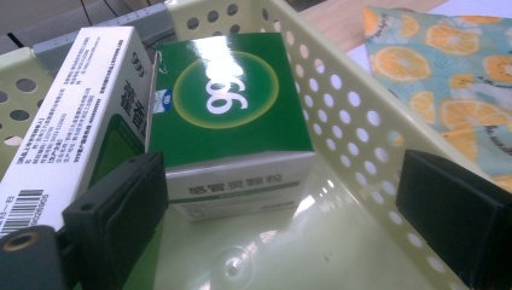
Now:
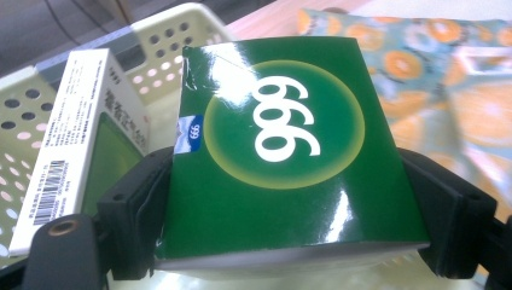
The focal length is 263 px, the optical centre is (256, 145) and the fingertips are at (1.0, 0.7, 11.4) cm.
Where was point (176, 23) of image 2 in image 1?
[222, 5]
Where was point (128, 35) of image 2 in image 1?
[161, 13]
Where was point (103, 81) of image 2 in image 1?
[121, 69]
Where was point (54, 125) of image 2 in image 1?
[39, 129]
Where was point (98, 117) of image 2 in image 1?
[107, 122]
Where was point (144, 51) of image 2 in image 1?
[179, 38]
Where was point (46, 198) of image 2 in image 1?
out of view
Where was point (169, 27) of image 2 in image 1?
[213, 9]
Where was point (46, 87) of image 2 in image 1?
[45, 77]
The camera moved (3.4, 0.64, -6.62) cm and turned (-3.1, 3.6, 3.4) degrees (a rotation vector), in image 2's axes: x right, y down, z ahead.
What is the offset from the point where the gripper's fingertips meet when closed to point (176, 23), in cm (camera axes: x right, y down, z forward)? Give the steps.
In image 1: (222, 5)
Lens distortion: small
Corrected for the turn = (222, 5) rotated by (3.1, -3.6, -3.4) degrees = (195, -13)
Shift in y = -13 - 23 = -36 px
Pixels from centre = -13 - 145 = -158 px
Depth = (focal length × move down - pixels from centre × move ahead) / shift = (263 × 0.64 - (-158) × (-6.62)) / (-36) = (168.32 - 1045.96) / (-36) = -877.64 / (-36) = 24.4 cm
Right of the camera = (x - centre x) × depth / focal length = (176 - 256) × 24.4 / 263 = -7.4 cm
Down from the camera = (y - centre y) × depth / focal length = (23 - 145) × 24.4 / 263 = -11.3 cm
Offset = (right, down, depth) - fingertips = (-7.4, -11.3, 24.4) - (1.0, 0.7, 11.4) = (-8.4, -12.0, 13.0) cm
Between the fingers? no
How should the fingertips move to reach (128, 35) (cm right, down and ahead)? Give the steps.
In image 1: (161, 13)
Lens distortion: small
Corrected for the turn = (161, 13) rotated by (3.1, -3.6, -3.4) degrees = (130, -2)
Shift in y = -2 - 35 = -37 px
Pixels from centre = -2 - 145 = -147 px
Depth = (focal length × move down - pixels from centre × move ahead) / shift = (263 × 0.64 - (-147) × (-6.62)) / (-37) = (168.32 - 973.14) / (-37) = -804.82 / (-37) = 21.8 cm
Right of the camera = (x - centre x) × depth / focal length = (128 - 256) × 21.8 / 263 = -10.6 cm
Down from the camera = (y - centre y) × depth / focal length = (35 - 145) × 21.8 / 263 = -9.1 cm
Offset = (right, down, depth) - fingertips = (-10.6, -9.1, 21.8) - (1.0, 0.7, 11.4) = (-11.6, -9.8, 10.4) cm
Between the fingers? no
